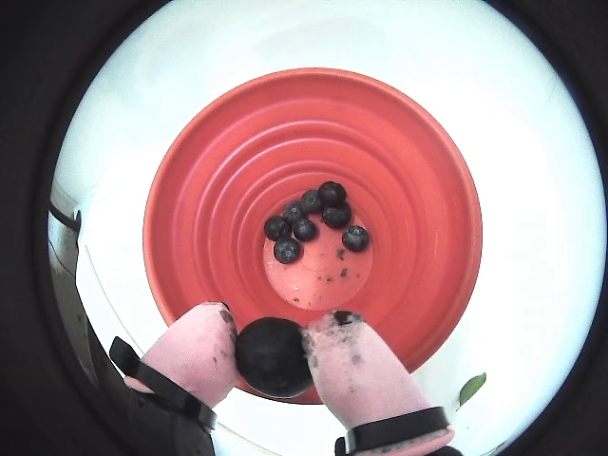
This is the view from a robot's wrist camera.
Q: Point [332, 213]: more than 5.4 in from the lens or not? (yes/no)
A: yes
